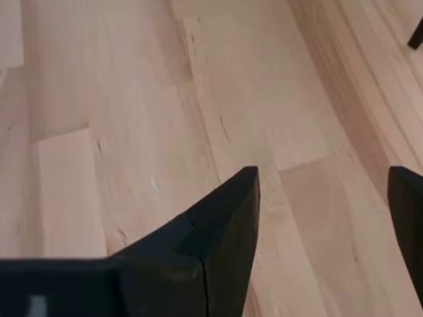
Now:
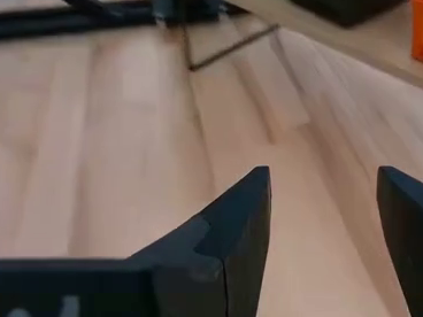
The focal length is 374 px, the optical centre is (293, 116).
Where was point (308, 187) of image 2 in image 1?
[267, 0]
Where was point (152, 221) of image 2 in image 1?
[105, 31]
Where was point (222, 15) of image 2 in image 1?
out of view
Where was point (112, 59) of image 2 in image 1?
out of view
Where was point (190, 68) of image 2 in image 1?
out of view
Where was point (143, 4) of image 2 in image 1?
out of view
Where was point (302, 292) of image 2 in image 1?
[255, 95]
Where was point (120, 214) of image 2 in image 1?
[71, 24]
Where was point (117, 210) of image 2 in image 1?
[68, 21]
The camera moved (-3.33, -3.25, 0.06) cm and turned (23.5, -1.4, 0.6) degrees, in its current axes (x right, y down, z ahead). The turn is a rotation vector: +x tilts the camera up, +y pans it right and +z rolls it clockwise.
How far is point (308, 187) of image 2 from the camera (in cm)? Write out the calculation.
Same point in image 1: (267, 0)
Lens distortion: small
Corrected for the turn = (267, 0) rotated by (-23.5, 1.4, -0.6) degrees = (277, 157)
Disparity in x = 277 - 308 = -31 px
Pixels from centre = 277 - 293 = -16 px
Depth = (focal length · move right - pixels from centre · move ahead) / disparity = (374 · (-3.33) - (-16) · 0.06) / (-31) = (-1245.42 - (-0.96)) / (-31) = -1244.46 / (-31) = 40.1 cm
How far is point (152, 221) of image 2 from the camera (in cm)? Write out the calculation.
Same point in image 1: (105, 31)
Lens distortion: small
Corrected for the turn = (105, 31) rotated by (-23.5, 1.4, -0.6) degrees = (118, 189)
Disparity in x = 118 - 152 = -34 px
Pixels from centre = 118 - 293 = -175 px
Depth = (focal length · move right - pixels from centre · move ahead) / disparity = (374 · (-3.33) - (-175) · 0.06) / (-34) = (-1245.42 - (-10.5)) / (-34) = -1234.92 / (-34) = 36.3 cm
